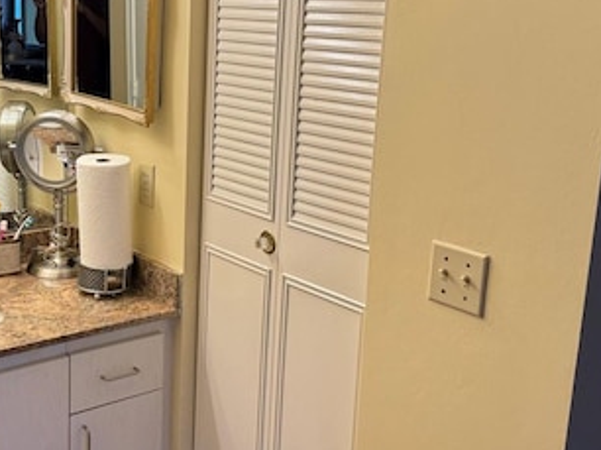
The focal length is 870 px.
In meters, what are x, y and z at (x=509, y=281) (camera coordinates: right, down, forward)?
(0.34, 0.09, 1.48)

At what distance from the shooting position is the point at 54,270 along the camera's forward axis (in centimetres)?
239

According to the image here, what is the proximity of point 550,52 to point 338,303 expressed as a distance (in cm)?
80

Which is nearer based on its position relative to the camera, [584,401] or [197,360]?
[584,401]

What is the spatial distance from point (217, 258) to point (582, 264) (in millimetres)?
1083

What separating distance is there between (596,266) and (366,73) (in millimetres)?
649

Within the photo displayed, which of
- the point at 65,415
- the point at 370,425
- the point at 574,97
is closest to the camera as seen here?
the point at 574,97

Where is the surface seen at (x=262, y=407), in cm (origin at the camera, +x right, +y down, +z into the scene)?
(-10, 46, 219)

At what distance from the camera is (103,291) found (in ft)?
7.50

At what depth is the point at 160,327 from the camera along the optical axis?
7.55 ft

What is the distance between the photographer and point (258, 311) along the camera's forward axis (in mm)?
2152

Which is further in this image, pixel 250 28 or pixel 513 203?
pixel 250 28

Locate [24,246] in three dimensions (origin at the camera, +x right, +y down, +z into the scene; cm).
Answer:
(-81, 6, 248)

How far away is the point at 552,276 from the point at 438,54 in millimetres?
411

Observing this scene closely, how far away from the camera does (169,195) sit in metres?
2.29

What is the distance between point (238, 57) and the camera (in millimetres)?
2083

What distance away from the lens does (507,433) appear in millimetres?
1527

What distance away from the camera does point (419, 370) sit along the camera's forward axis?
5.39 feet

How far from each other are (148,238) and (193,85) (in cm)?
47

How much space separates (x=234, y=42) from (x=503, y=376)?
102 centimetres

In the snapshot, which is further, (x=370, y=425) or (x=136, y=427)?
(x=136, y=427)

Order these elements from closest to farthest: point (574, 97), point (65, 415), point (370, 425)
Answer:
point (574, 97) → point (370, 425) → point (65, 415)

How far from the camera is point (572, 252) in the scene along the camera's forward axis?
4.54 feet
